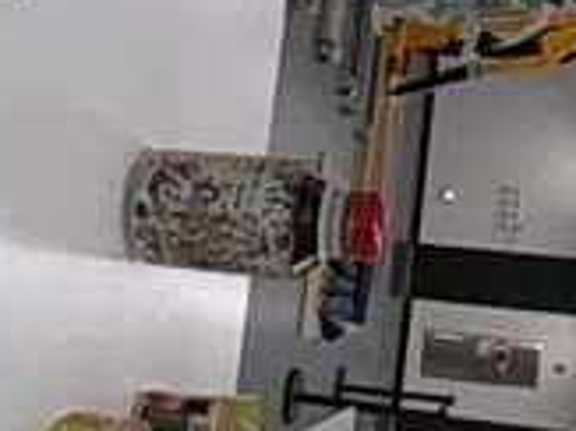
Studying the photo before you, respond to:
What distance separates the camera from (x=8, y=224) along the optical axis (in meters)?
0.331

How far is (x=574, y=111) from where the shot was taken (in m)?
10.869

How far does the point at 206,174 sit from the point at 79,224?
0.068m

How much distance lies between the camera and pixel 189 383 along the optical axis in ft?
1.771

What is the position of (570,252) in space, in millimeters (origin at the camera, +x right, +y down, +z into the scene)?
(4047, 531, 10586)

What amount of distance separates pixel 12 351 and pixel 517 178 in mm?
11185

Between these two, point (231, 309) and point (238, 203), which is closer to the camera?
point (238, 203)

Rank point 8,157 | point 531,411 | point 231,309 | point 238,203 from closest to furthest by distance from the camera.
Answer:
1. point 8,157
2. point 238,203
3. point 231,309
4. point 531,411

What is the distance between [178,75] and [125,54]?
71 millimetres

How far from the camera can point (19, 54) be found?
0.334 metres

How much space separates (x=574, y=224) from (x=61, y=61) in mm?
11099

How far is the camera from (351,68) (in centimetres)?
506.9

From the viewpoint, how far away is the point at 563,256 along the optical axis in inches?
417.33

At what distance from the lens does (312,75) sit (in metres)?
4.257

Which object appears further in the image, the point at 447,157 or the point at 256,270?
the point at 447,157

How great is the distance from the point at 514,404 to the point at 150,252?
1092.6 cm

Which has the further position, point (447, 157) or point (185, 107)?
point (447, 157)

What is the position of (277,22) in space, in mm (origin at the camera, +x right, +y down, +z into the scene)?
(-8, -172, 690)

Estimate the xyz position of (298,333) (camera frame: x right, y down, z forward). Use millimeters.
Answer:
(74, 722, 4659)

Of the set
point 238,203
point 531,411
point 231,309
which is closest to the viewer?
point 238,203

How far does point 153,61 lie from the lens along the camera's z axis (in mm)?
453

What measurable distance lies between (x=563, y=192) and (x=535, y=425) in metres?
3.353

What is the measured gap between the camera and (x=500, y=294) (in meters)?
10.769
